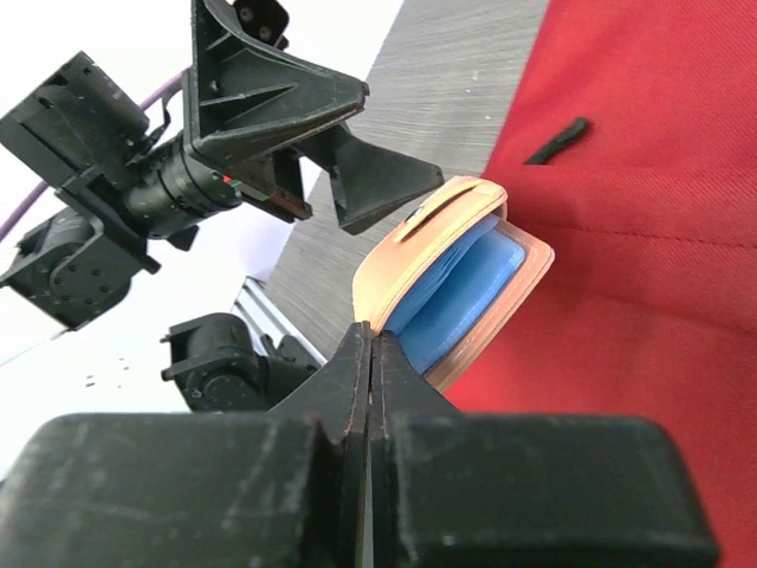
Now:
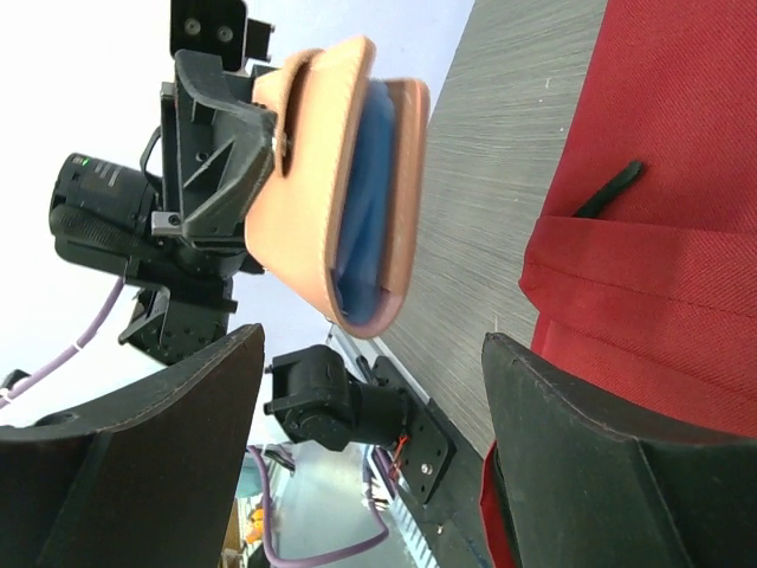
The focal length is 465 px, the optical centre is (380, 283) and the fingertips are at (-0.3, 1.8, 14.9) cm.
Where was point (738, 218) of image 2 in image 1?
[676, 162]
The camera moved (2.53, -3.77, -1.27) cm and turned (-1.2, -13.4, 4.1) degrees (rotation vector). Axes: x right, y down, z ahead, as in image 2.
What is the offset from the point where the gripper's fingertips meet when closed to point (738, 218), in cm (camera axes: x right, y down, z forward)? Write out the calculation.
In image 1: (676, 162)
Lens distortion: small
Without the rotation = (676, 162) rotated by (1.2, 13.4, -4.1) degrees = (849, 95)
Parallax in y = 95 − 218 = -123 px
Pixels from centre = 95 − 283 = -188 px
Depth = (focal length × move down − pixels from centre × move ahead) ÷ parallax = (465 × (-3.77) − (-188) × (-1.27)) ÷ (-123) = (-1753.05 − 238.76) ÷ (-123) = -1991.81 ÷ (-123) = 16.2 cm
Right of the camera ≈ 12.7 cm
Down from the camera ≈ -2.3 cm
From the fingertips = (right, down, depth) − fingertips = (12.7, -2.3, 16.2) − (-0.3, 1.8, 14.9) = (13.0, -4.1, 1.3) cm
Between the fingers? no
